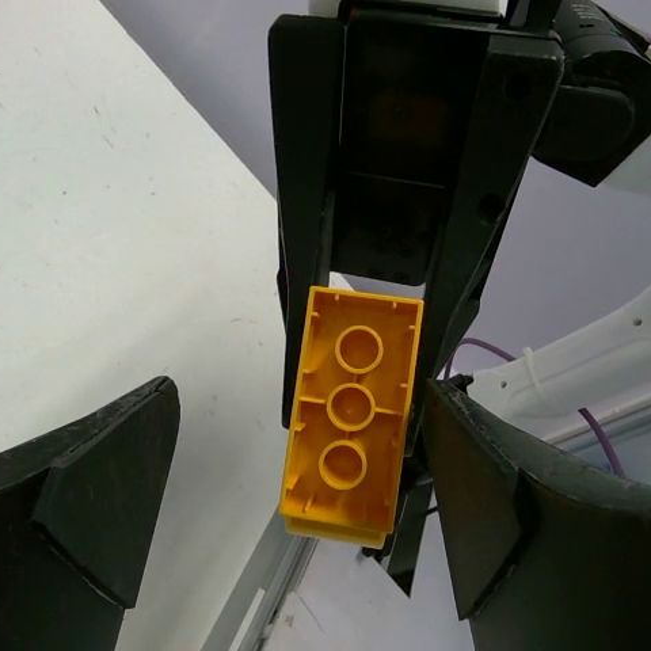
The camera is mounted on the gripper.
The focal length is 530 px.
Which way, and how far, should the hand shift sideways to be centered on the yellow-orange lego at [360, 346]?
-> right: 1.7 cm
